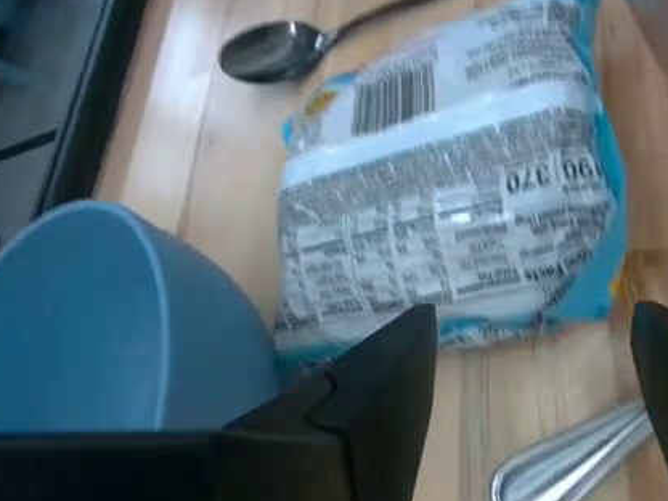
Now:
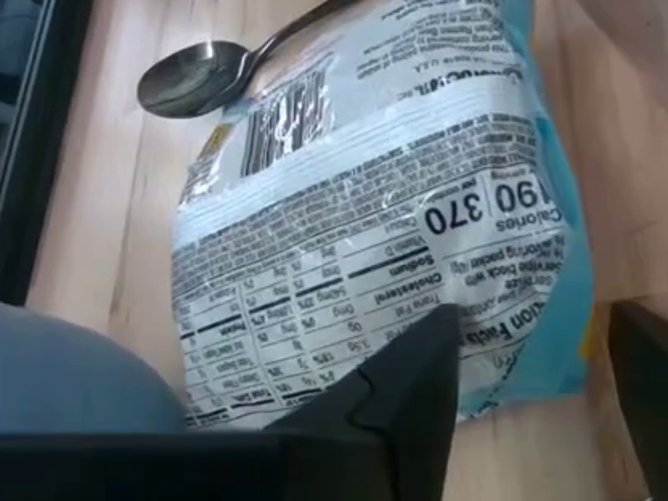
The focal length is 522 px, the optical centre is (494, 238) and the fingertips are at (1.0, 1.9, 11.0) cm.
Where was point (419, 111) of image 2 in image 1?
[509, 99]
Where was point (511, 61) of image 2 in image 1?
[578, 69]
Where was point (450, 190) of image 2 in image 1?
[527, 160]
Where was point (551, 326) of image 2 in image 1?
[592, 269]
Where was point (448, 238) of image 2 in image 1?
[521, 195]
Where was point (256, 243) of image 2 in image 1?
[363, 185]
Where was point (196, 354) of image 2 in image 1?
[298, 269]
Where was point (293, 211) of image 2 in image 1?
[399, 163]
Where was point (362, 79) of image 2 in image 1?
[464, 70]
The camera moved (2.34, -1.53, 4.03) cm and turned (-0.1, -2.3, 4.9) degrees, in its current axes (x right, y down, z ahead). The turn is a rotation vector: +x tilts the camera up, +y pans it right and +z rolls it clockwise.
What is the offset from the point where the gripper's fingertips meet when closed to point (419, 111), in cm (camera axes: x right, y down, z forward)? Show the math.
Same point in image 1: (509, 99)
Lens distortion: small
Without the rotation = (509, 99) rotated by (0.1, 2.3, -4.9) degrees = (518, 96)
Parallax in x = 518 - 419 = 99 px
Pixels from centre = 518 - 494 = 24 px
Depth = (focal length · move right - pixels from centre · move ahead) / parallax = (522 · 2.34 - 24 · 4.03) / 99 = (1221.48 - 96.72) / 99 = 1124.76 / 99 = 11.4 cm
Right of the camera = (x - centre x) · depth / focal length = (419 - 494) · 11.4 / 522 = -1.6 cm
Down from the camera = (y - centre y) · depth / focal length = (111 - 238) · 11.4 / 522 = -2.8 cm
From the fingertips = (right, down, depth) - fingertips = (-1.6, -2.8, 11.4) - (1.0, 1.9, 11.0) = (-2.6, -4.7, 0.4) cm
Between the fingers? no
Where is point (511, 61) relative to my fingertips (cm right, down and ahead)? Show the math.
Same point in image 1: (578, 69)
Lens distortion: small
Without the rotation = (578, 69) rotated by (0.1, 2.3, -4.9) degrees = (585, 59)
Parallax in x = 585 - 511 = 74 px
Pixels from centre = 585 - 494 = 91 px
Depth = (focal length · move right - pixels from centre · move ahead) / parallax = (522 · 2.34 - 91 · 4.03) / 74 = (1221.48 - 366.73) / 74 = 854.75 / 74 = 11.6 cm
Right of the camera = (x - centre x) · depth / focal length = (511 - 494) · 11.6 / 522 = 0.4 cm
Down from the camera = (y - centre y) · depth / focal length = (61 - 238) · 11.6 / 522 = -3.9 cm
From the fingertips = (right, down, depth) - fingertips = (0.4, -3.9, 11.6) - (1.0, 1.9, 11.0) = (-0.6, -5.8, 0.6) cm
Between the fingers? no
